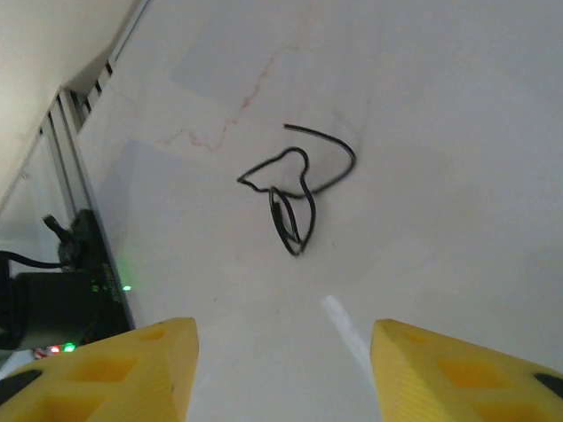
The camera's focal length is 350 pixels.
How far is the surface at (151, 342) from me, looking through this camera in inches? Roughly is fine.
3 inches
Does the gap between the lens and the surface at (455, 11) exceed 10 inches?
no
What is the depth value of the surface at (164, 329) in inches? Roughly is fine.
3 inches
